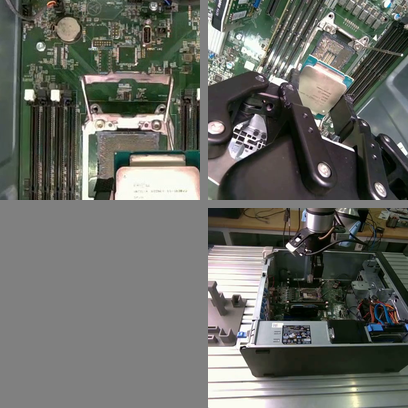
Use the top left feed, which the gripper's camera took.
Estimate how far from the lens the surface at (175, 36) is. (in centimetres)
24.5 cm

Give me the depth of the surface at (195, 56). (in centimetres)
24.4 cm

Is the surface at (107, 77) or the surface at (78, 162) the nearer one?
the surface at (107, 77)

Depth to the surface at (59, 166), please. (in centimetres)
26.0 cm

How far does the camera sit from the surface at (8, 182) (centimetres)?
25.3 cm

